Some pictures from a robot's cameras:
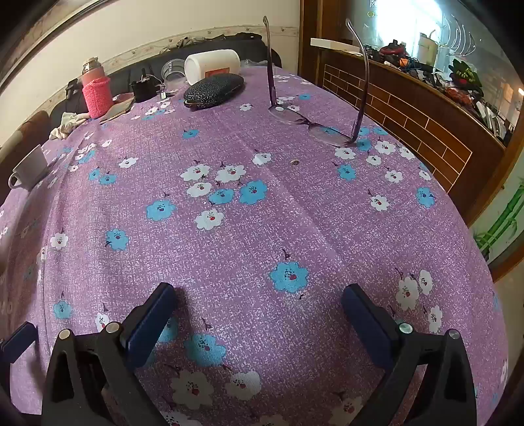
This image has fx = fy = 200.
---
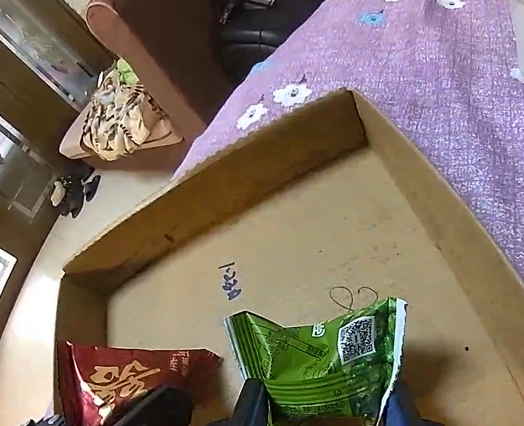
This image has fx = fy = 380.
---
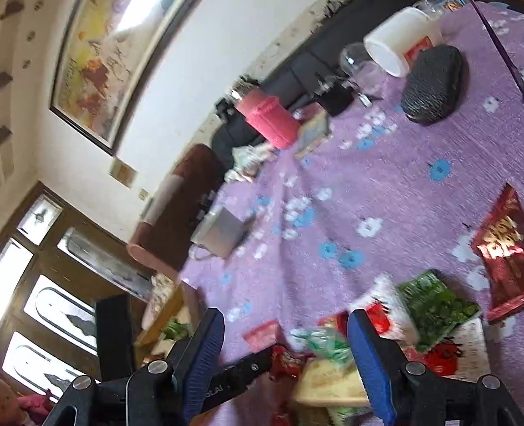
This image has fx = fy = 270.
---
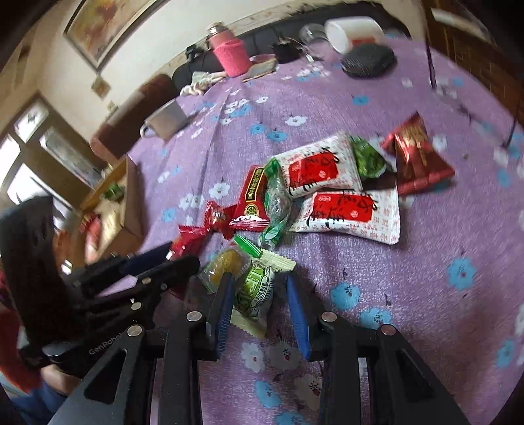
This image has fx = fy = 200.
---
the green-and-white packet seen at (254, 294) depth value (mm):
114
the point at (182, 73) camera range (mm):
1234
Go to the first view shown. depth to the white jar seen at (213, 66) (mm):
319
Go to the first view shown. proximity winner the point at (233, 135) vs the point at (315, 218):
point at (315, 218)
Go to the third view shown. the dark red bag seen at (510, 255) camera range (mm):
94
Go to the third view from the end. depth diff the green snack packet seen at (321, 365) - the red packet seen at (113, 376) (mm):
-32
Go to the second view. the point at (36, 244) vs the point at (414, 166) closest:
point at (414, 166)
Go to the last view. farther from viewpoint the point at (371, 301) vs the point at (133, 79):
point at (133, 79)
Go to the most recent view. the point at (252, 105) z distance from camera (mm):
275
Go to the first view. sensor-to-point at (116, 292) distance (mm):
109
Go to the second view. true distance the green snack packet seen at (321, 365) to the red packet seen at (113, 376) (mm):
89
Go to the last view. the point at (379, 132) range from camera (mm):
154
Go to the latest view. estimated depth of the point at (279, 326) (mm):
115
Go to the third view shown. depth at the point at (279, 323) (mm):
257
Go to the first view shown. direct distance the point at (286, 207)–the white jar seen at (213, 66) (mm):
385
